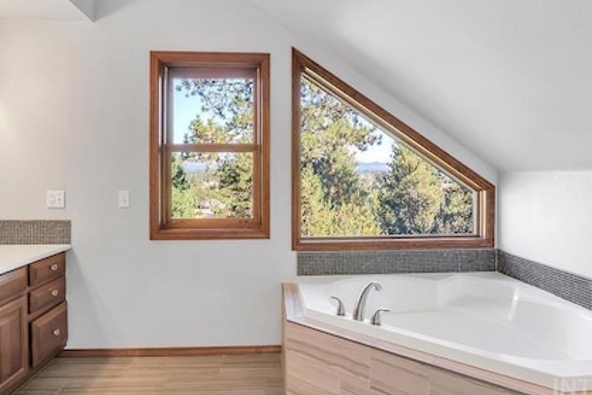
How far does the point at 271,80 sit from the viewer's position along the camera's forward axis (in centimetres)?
316

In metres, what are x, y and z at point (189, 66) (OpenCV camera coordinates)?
(-0.76, -0.94, 3.23)

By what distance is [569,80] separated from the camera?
1785 mm

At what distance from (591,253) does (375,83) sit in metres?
1.66

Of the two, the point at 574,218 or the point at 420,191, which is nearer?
the point at 574,218

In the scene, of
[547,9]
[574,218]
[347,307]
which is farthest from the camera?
[347,307]

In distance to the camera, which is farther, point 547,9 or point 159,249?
point 159,249

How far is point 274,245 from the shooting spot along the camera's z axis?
10.5ft

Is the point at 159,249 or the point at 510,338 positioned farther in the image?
the point at 159,249

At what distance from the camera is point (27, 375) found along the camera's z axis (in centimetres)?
275

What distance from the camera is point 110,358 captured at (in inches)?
125

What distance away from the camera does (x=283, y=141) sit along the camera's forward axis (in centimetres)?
318

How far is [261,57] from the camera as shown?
3.15 metres

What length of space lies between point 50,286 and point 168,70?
1643mm

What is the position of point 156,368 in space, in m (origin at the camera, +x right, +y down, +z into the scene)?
(-0.90, 1.10, 3.02)

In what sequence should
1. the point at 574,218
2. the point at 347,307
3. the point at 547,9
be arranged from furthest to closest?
the point at 347,307 → the point at 574,218 → the point at 547,9

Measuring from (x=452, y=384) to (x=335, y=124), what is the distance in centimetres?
196

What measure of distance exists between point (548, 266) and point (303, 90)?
6.39ft

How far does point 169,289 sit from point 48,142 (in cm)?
130

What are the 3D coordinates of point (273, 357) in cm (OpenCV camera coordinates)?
(-15, 110, 320)

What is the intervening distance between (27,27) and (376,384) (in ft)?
10.2

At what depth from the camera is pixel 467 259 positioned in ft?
10.7

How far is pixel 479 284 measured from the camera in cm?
303
